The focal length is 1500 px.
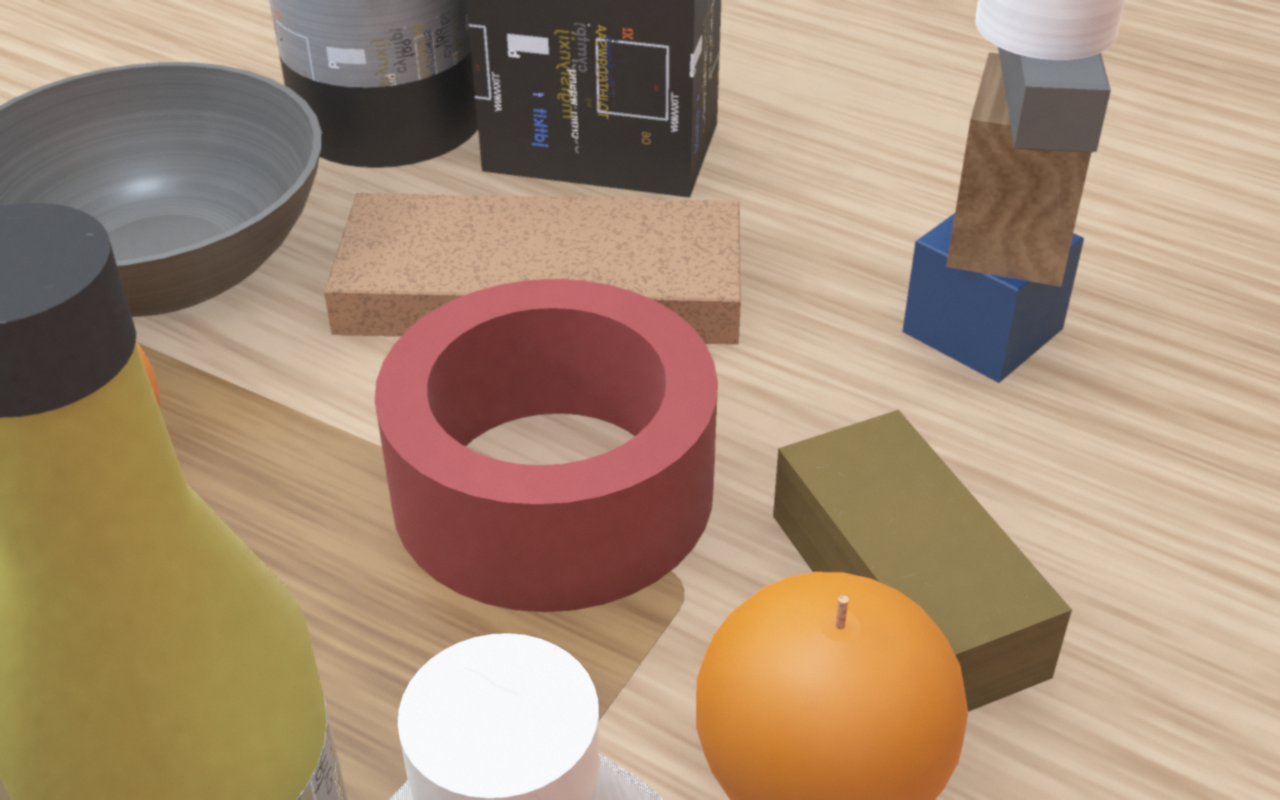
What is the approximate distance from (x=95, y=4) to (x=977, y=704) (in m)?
0.586

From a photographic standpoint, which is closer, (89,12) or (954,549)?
(954,549)

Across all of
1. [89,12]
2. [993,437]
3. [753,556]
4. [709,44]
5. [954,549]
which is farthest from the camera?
[89,12]

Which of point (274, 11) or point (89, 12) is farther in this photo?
point (89, 12)

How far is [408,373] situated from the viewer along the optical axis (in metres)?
0.480

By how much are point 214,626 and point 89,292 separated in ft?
0.226

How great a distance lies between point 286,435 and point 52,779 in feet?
0.916

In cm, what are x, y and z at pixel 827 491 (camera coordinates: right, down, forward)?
(5.8, 2.8, 46.4)

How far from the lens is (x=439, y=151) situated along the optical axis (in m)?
0.664

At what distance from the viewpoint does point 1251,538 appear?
49.1 centimetres

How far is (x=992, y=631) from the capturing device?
0.422m

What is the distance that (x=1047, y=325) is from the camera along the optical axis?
0.557 meters

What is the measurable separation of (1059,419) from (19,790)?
1.246 feet

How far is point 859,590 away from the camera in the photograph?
15.37 inches

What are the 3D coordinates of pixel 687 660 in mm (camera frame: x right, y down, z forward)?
(14, 79, 454)

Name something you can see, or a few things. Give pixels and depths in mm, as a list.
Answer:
- bowl (167, 170): 633 mm

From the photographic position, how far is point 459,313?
1.652 feet

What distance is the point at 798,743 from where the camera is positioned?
1.204ft
